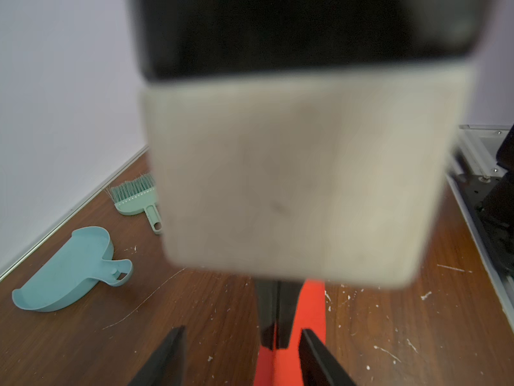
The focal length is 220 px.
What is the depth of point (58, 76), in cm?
41.9
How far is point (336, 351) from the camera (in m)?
0.241
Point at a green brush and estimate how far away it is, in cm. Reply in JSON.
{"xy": [134, 195], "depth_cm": 44.8}
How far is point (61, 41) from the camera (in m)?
0.414
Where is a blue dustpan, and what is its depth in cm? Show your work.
Location: (81, 264)
Opposite edges: (13, 290), (113, 251)
Size in pixels = sqrt((113 - 13)**2 + (290 - 251)**2) = 107 px
True size ~ 16.7 cm
Distance from the camera = focal length * true size / size in pixels = 220 * 16.7 / 107 = 34.3 cm
